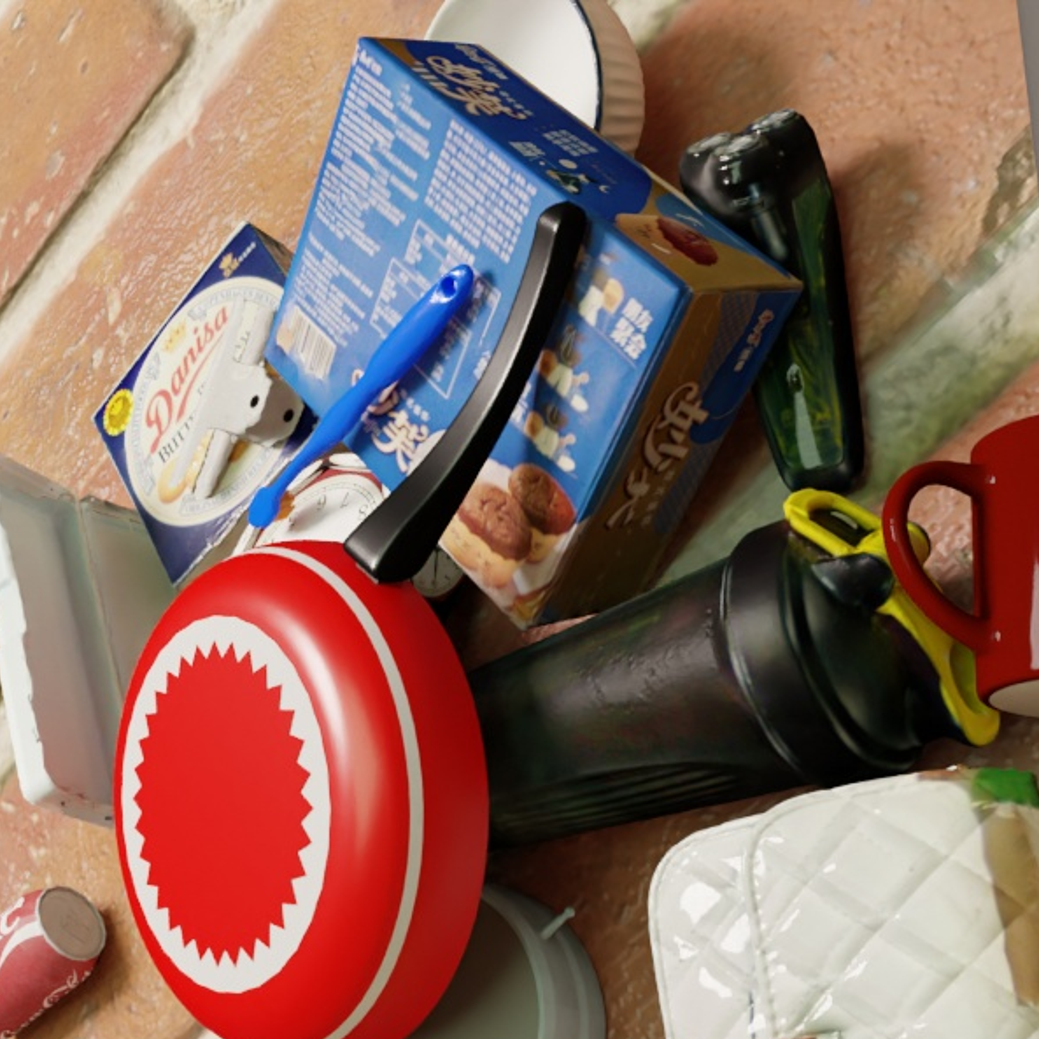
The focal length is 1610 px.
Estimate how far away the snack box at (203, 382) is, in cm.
83.4
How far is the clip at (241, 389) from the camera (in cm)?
77.3
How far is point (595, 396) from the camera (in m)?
0.621
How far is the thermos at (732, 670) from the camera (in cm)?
59.3
